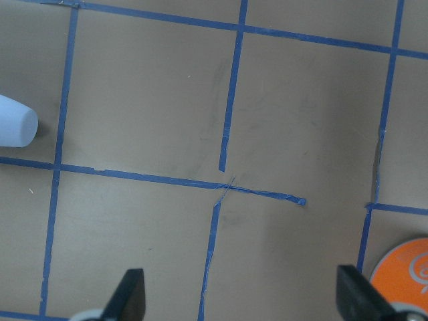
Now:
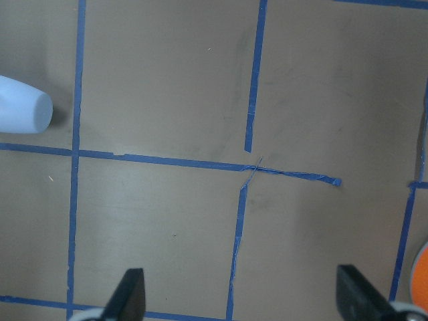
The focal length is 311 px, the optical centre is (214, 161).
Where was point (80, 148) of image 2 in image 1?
[62, 162]
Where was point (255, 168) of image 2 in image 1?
[228, 186]
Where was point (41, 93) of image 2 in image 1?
[29, 110]
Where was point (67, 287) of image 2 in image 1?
[41, 299]
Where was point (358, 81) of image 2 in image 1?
[322, 111]
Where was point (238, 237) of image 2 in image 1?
[210, 252]
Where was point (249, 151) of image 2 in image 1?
[223, 170]
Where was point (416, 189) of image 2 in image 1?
[372, 210]
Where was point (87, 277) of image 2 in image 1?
[62, 289]
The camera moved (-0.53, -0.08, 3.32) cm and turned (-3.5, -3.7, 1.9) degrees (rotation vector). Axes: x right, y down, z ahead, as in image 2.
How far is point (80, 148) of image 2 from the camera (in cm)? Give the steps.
Same point in image 1: (62, 162)
Lens distortion: small
With the camera's turn undone = (62, 162) rotated by (3.5, 3.7, -1.9) degrees = (86, 148)
Shift in x = 86 − 80 = 6 px, too small to triangulate
Depth ≈ 43.8 cm
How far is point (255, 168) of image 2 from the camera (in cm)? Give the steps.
Same point in image 1: (228, 186)
Lens distortion: small
With the camera's turn undone = (228, 186) rotated by (3.5, 3.7, -1.9) degrees = (249, 166)
Shift in x = 249 − 255 = -6 px, too small to triangulate
Depth ≈ 43.5 cm
